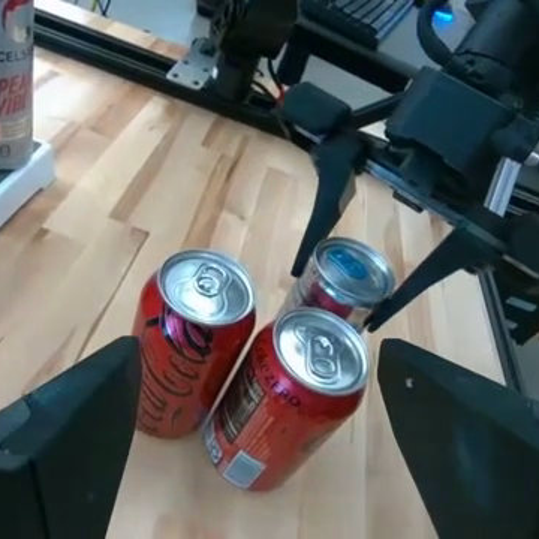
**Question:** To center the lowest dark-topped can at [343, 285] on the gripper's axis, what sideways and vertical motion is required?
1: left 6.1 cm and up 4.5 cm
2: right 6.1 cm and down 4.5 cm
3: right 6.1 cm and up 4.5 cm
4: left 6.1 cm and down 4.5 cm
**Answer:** 2

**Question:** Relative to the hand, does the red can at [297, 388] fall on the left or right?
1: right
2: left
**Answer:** 1

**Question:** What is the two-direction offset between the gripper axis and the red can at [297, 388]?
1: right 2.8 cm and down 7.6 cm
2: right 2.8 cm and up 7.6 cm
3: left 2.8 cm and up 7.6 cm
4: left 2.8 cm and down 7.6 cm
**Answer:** 1

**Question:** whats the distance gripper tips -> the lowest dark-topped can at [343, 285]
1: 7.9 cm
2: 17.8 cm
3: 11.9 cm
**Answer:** 2

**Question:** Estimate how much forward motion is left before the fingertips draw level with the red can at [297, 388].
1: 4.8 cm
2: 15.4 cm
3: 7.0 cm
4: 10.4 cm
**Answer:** 4

